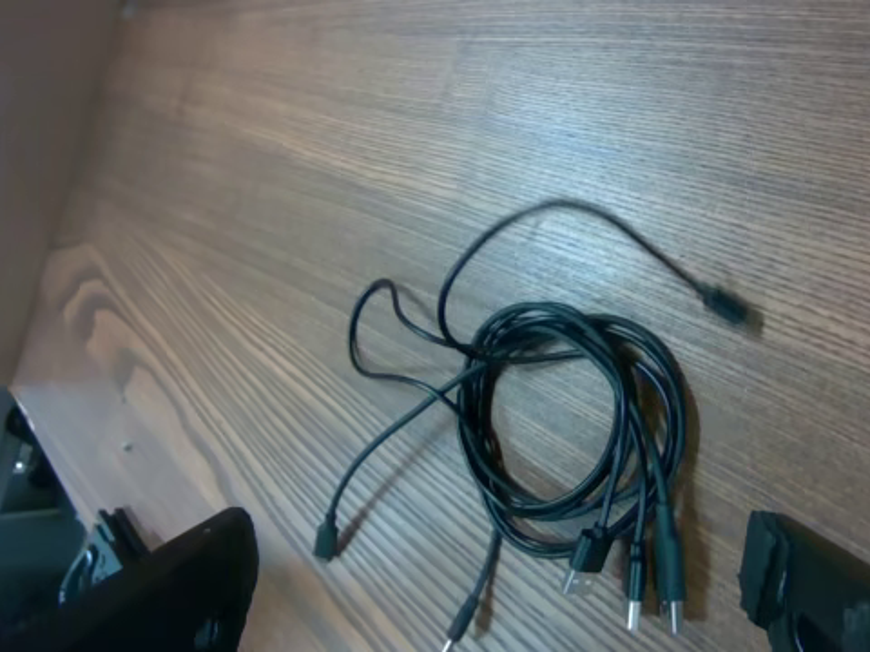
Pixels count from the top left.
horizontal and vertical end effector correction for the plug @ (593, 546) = 33mm right, 107mm down.
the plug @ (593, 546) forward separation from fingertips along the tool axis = 105mm.
